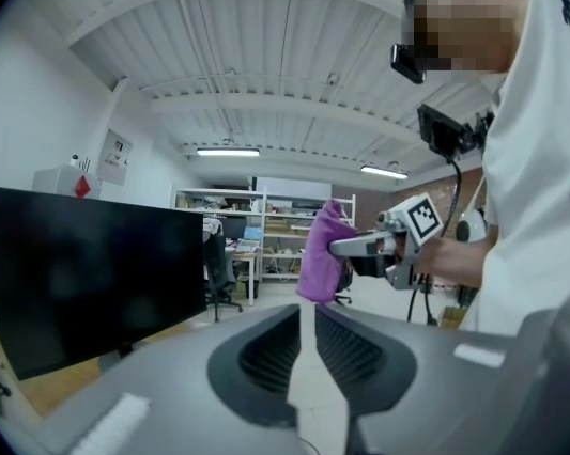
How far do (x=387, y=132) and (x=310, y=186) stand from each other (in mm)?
2579

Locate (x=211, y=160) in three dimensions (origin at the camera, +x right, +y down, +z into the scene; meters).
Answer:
(-1.776, -1.585, 3.565)

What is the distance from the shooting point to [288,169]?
3686 mm

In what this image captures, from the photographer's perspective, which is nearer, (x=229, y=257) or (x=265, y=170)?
(x=229, y=257)

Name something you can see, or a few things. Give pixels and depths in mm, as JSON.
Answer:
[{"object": "cloth", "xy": [322, 255], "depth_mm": 241}]

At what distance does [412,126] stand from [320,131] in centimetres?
157.6

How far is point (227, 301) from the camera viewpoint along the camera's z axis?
1.95 metres

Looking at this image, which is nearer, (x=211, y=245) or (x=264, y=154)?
(x=211, y=245)

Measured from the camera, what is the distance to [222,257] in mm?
1742

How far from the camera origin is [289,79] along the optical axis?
1.47 metres

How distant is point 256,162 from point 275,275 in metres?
2.54

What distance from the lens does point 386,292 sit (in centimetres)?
241.2

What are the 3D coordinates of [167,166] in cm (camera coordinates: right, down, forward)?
(-228.6, -117.4, 268.7)

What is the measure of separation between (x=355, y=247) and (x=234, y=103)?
7.692 feet

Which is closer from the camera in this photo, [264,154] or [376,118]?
[376,118]

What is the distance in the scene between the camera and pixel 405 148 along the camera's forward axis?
2584 mm

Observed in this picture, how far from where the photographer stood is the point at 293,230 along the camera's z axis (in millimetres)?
3172

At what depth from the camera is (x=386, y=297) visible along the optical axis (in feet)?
7.22
